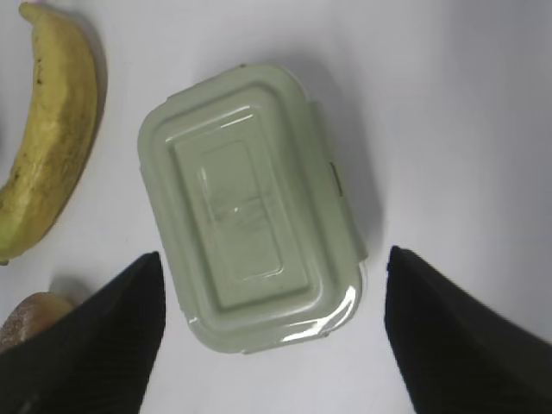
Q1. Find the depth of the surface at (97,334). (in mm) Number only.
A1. 79

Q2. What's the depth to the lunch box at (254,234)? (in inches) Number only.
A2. 8.4

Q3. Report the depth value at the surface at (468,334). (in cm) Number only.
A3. 7.7

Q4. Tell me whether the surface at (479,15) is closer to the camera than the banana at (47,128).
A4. yes

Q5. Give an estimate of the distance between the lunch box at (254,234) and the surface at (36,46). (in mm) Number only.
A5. 201

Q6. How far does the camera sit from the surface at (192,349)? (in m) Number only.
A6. 0.296

